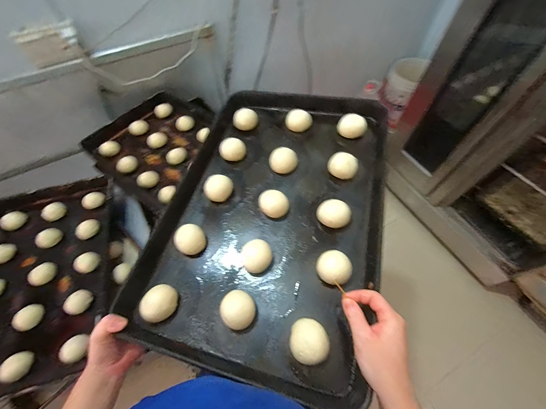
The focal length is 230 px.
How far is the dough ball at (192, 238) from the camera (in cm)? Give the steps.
Endpoints: (173, 239), (206, 239)
True size ≈ 6.3 cm
Size in the image = 206 - 173 = 33 px
Depth = focal length * true size / size in the image = 230 * 6.3 / 33 = 43.9 cm
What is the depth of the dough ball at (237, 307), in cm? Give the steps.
Endpoints: (237, 289), (237, 331)
True size ≈ 6.7 cm
Size in the image = 331 - 289 = 42 px
Depth = focal length * true size / size in the image = 230 * 6.7 / 42 = 36.7 cm
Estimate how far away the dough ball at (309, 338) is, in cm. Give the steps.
Endpoints: (309, 318), (309, 365)
True size ≈ 7.0 cm
Size in the image = 365 - 318 = 47 px
Depth = focal length * true size / size in the image = 230 * 7.0 / 47 = 34.3 cm
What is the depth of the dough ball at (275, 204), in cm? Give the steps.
Endpoints: (258, 203), (289, 203)
True size ≈ 6.2 cm
Size in the image = 289 - 258 = 31 px
Depth = focal length * true size / size in the image = 230 * 6.2 / 31 = 46.0 cm
